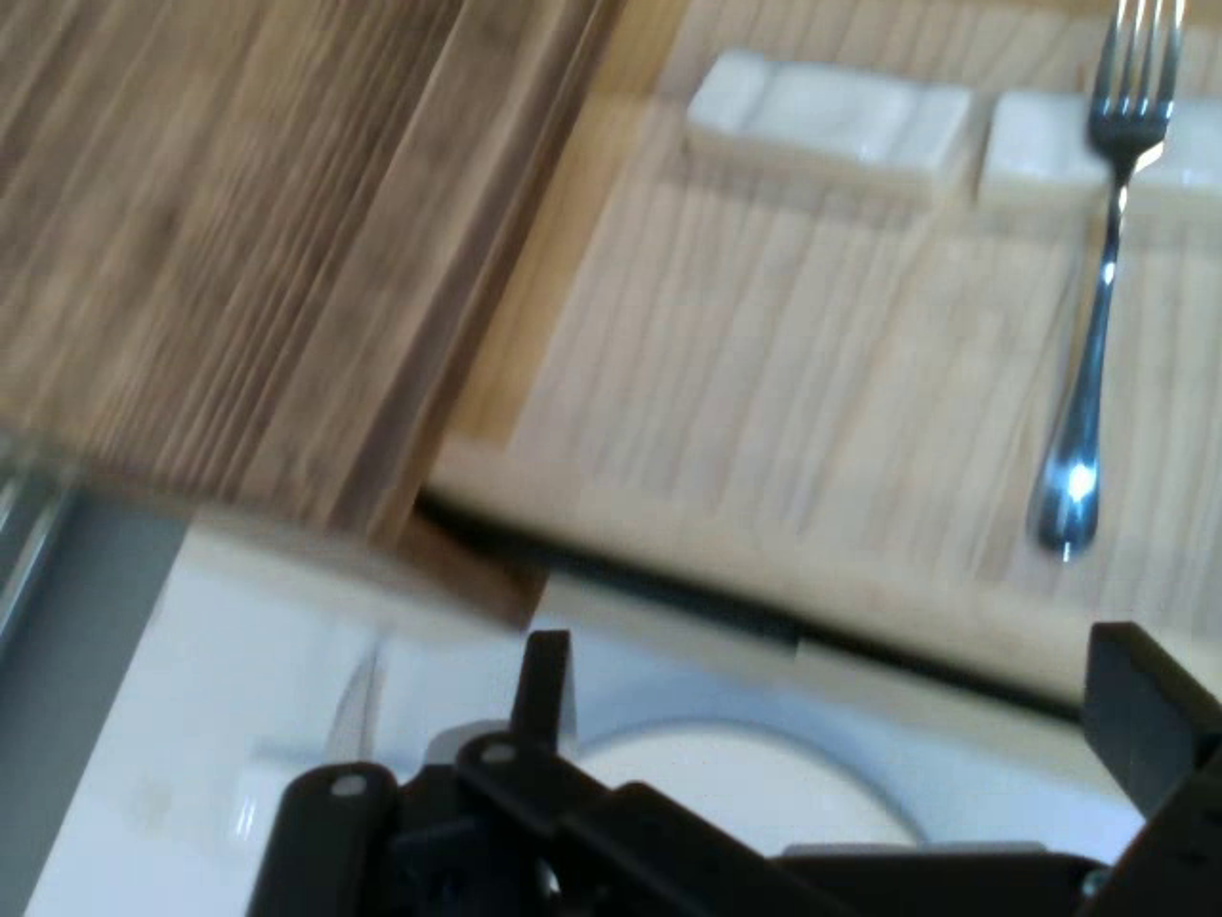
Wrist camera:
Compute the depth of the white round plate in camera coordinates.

39.1 cm, roughly.

